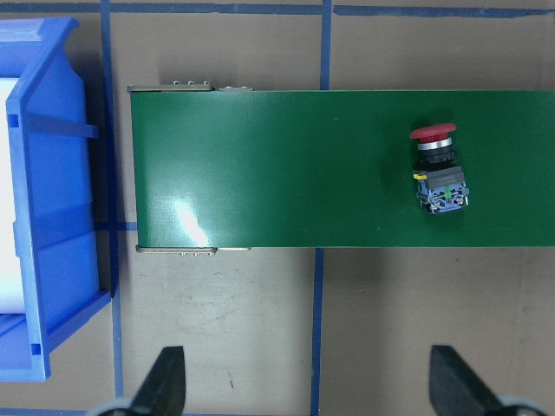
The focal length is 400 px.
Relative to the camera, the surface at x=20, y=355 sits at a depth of 14 inches.
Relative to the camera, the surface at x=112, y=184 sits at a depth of 18 inches.
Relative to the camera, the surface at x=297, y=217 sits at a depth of 15 inches.
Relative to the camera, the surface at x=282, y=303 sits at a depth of 19 inches.
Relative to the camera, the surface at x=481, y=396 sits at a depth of 4 inches.
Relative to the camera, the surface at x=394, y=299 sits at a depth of 19 inches.
